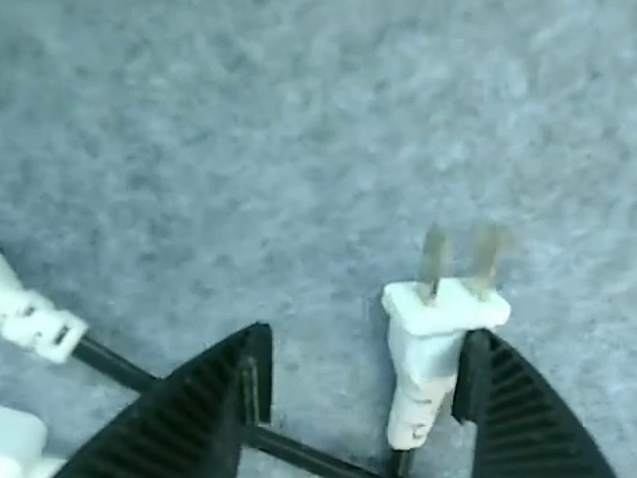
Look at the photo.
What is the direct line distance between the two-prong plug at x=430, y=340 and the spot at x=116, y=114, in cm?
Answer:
7.1 centimeters.
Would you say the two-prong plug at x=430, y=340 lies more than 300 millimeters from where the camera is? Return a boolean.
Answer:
False
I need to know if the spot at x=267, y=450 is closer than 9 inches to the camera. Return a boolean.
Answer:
True
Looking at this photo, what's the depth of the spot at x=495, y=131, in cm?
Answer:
10.6 centimeters.
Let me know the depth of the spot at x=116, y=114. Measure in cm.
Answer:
10.3 centimeters.
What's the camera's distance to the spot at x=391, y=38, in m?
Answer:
0.099 meters.
